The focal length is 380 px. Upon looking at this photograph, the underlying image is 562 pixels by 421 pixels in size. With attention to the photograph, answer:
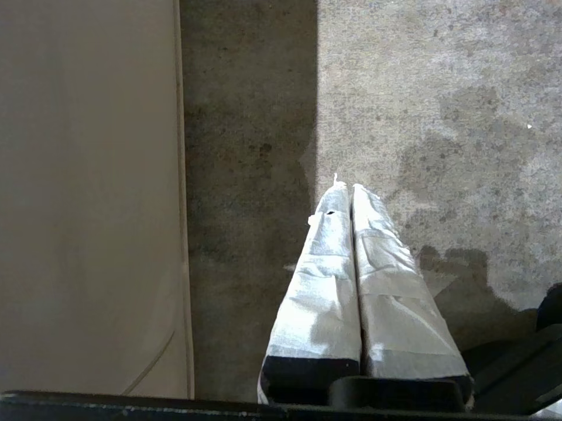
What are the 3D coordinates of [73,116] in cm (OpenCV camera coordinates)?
(-10.3, -4.7, 19.8)

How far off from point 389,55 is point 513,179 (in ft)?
0.77

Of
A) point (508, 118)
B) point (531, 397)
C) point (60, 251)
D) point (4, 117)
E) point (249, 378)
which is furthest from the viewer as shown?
point (249, 378)

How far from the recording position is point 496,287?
509 millimetres

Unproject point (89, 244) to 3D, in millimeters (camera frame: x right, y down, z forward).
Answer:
(-102, 19, 212)

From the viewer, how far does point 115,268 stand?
24.3cm

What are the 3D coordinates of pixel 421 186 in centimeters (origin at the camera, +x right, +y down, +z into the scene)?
(19.3, -3.2, 50.5)

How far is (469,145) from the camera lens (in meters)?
0.49

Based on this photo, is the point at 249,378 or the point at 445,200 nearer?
the point at 445,200

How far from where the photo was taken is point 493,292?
51.0 cm

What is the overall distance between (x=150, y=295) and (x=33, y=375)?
0.13 m

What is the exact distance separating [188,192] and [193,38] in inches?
8.13

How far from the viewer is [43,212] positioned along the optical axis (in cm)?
17.9

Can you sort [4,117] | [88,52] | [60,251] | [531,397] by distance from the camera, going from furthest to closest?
[531,397] > [88,52] > [60,251] > [4,117]

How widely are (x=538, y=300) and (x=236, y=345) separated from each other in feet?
1.45

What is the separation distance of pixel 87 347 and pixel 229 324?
0.36 meters

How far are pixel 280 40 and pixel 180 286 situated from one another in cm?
34.0

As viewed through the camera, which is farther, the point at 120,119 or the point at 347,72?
the point at 347,72

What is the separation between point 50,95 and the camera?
0.588 feet

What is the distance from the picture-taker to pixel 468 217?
0.50 metres

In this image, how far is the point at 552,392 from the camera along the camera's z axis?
279 mm

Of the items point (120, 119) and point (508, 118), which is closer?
point (120, 119)

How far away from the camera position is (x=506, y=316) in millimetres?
512
